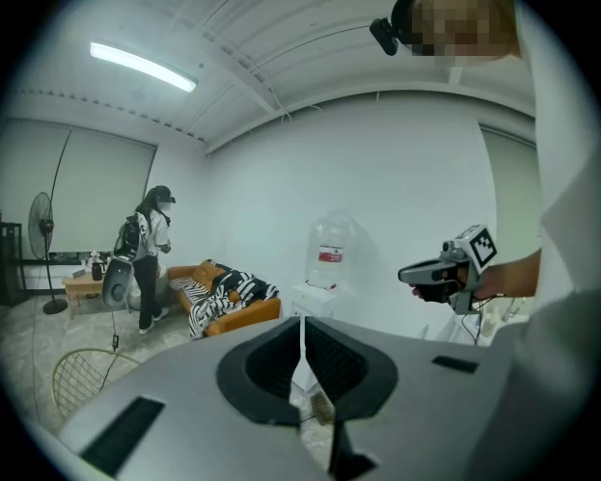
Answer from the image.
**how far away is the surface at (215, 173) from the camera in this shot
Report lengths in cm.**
258.3 centimeters

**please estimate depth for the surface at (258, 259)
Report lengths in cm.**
175.8 centimeters

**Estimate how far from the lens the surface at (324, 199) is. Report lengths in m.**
1.320 meters

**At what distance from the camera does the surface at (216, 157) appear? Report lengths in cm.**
264.6 centimeters

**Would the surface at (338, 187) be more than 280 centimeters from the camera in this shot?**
No

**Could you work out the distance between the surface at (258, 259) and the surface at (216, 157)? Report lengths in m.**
2.551 meters

